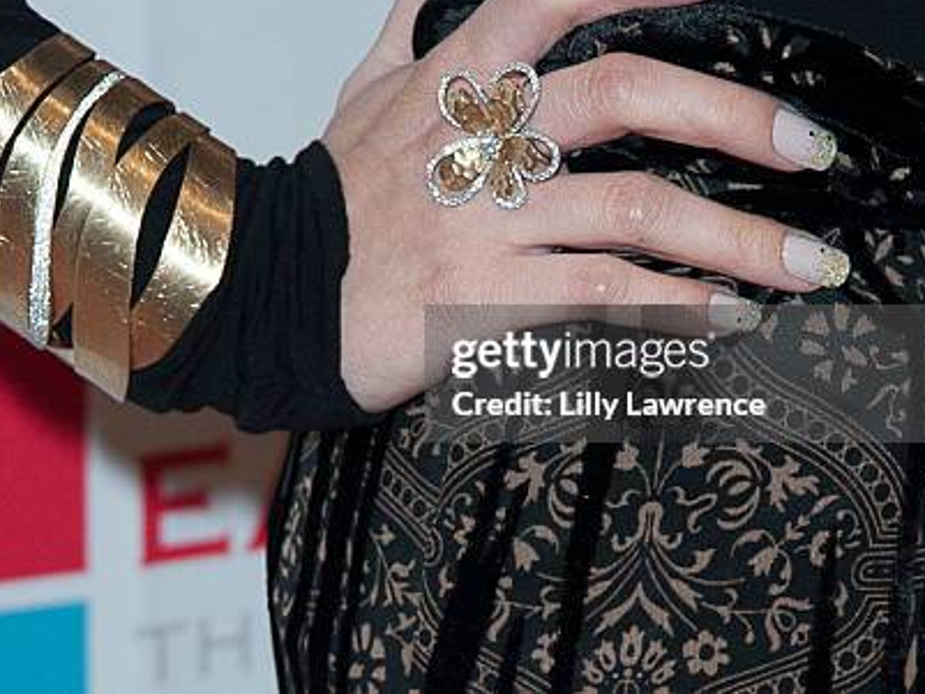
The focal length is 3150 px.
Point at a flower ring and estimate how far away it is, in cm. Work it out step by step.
Location: (492, 139)
Opposite edges: (467, 201), (508, 65)
Apparent span = sqrt((508 - 467)^2 + (201 - 65)^2) = 142 px
Actual span: about 3.3 cm
Distance from the camera = focal length * actual span / apparent span = 3150 * 3.3 / 142 = 73.2 cm
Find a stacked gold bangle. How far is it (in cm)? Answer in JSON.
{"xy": [72, 210], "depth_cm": 73.2}
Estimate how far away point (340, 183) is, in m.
0.752
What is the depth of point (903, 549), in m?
0.713
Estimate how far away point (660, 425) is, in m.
0.717
